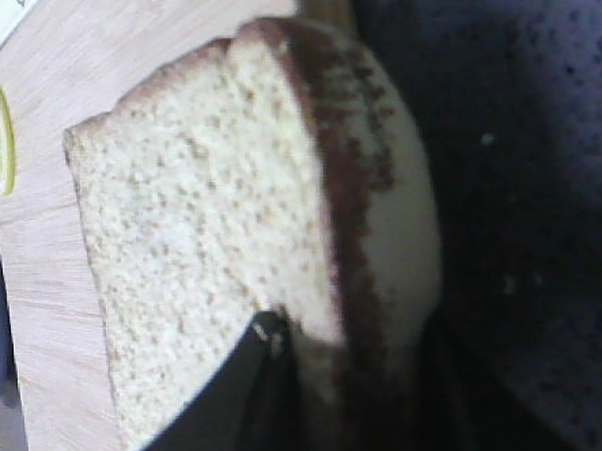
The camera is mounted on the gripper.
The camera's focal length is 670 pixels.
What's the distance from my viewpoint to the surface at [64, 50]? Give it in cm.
Looking through the camera, the surface at [64, 50] is about 26.2 centimeters away.
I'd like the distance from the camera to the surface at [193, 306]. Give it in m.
Measured from the camera, the surface at [193, 306] is 0.144 meters away.
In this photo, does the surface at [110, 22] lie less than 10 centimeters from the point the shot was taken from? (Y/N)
N
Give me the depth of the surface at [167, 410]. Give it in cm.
The surface at [167, 410] is at a depth of 17.1 centimeters.
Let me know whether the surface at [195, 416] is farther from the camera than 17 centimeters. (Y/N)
N
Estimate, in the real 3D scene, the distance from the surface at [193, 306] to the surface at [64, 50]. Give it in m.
The estimated distance from the surface at [64, 50] to the surface at [193, 306] is 0.160 meters.
